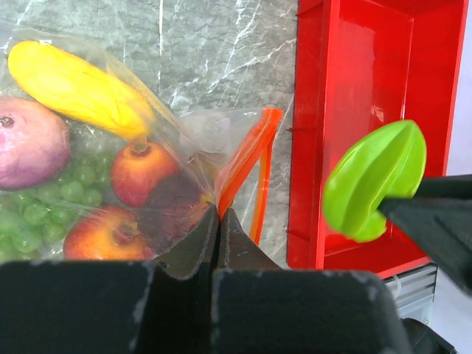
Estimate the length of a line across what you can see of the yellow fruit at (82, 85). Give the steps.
Real size ≈ 4.7 cm
Endpoints: (68, 116), (92, 65)
Size in pixels = sqrt((92 - 68)^2 + (116 - 65)^2) = 56 px
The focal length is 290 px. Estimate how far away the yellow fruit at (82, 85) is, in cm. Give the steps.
Distance from the camera = focal length * real size / size in pixels = 290 * 4.7 / 56 = 24.3 cm
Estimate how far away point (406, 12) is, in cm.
47.5
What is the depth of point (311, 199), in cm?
35.7
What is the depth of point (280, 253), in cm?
42.3
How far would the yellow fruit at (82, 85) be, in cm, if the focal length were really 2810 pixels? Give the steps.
Distance from the camera = focal length * real size / size in pixels = 2810 * 4.7 / 56 = 235.8 cm
